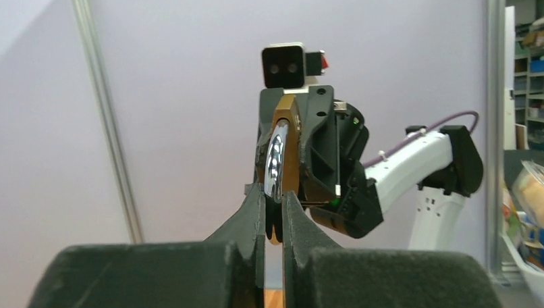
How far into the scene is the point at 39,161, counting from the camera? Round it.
35 inches, roughly.
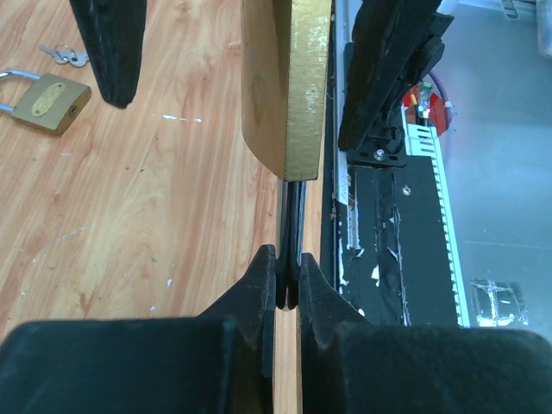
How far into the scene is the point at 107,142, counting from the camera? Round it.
16 inches, roughly.
